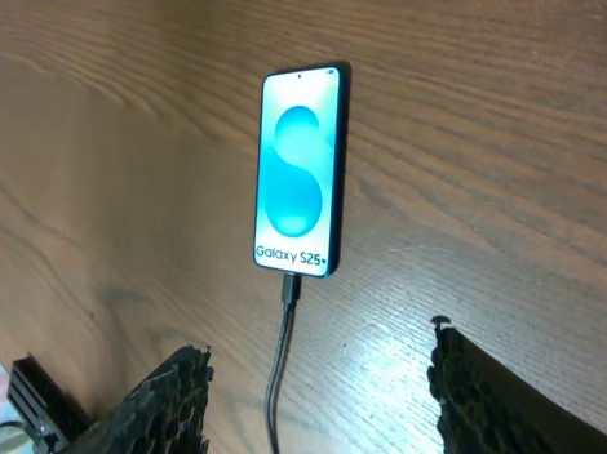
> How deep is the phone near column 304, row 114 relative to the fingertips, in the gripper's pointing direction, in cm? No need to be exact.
About 25 centimeters, forward only.
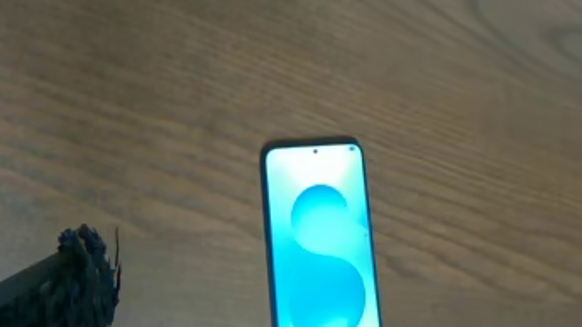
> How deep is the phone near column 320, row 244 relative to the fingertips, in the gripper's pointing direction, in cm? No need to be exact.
About 21 centimeters, forward only.
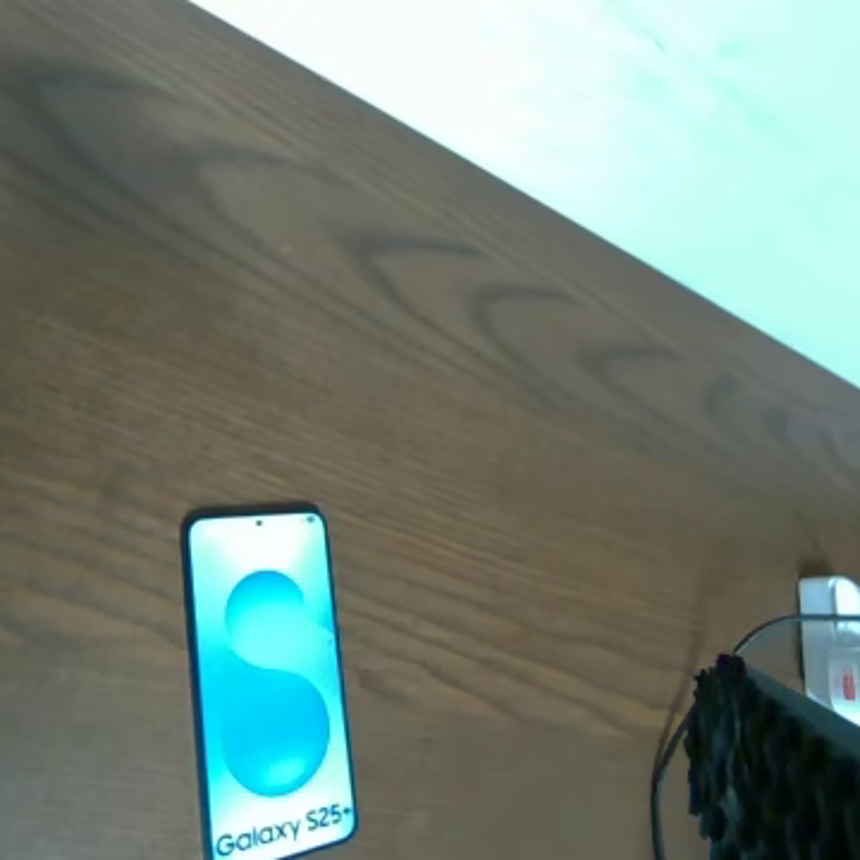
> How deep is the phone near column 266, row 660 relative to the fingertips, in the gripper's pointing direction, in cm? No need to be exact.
About 21 centimeters, forward only.
